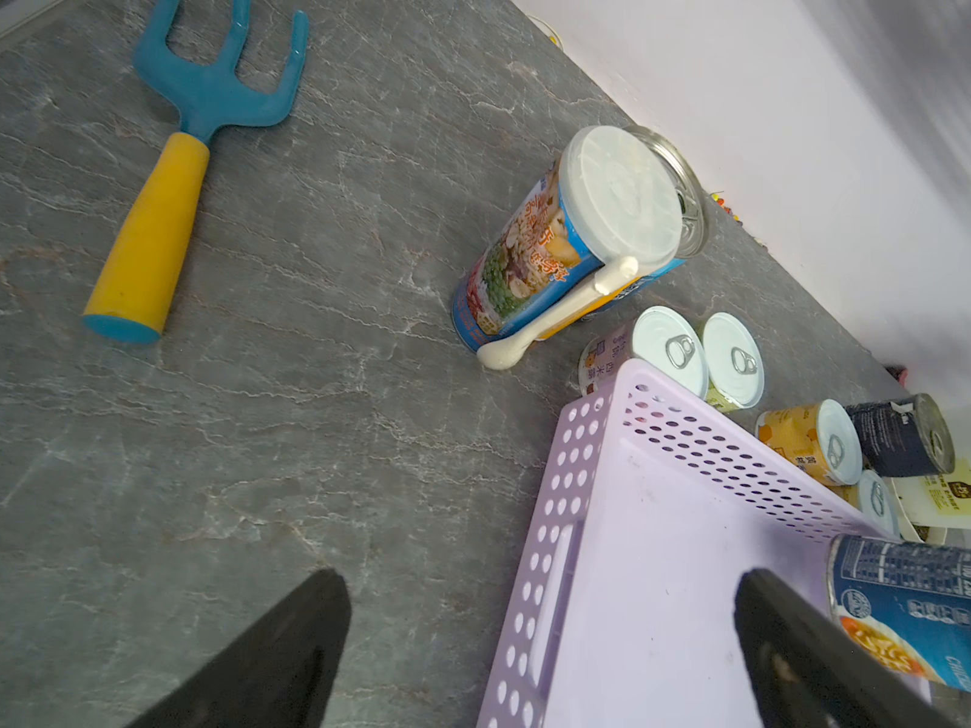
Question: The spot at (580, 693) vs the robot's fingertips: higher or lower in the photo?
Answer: The spot at (580, 693) is lower in the photo.

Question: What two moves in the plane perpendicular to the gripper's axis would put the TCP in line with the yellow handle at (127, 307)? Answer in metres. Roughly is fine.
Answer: The in-plane displacement from the gripper axis to the yellow handle at (127, 307) amounts to 0.17 metres to the left and 0.03 metres up.

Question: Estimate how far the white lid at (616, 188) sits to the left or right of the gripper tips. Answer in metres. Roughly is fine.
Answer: Taken left-right from the claw, the white lid at (616, 188) is located 0.03 metres to the right.

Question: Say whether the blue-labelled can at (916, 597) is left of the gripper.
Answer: no

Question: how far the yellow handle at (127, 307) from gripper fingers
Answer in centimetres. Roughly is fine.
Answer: Right now, the yellow handle at (127, 307) is 20 centimetres from the gripper tips.

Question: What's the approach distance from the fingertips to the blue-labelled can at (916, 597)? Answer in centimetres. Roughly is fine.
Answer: To be level with the blue-labelled can at (916, 597), the gripper must still advance 11 centimetres.

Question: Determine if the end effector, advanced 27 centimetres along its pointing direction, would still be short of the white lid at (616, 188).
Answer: no

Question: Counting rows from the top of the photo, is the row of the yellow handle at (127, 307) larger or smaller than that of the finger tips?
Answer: The row number is smaller for the yellow handle at (127, 307).

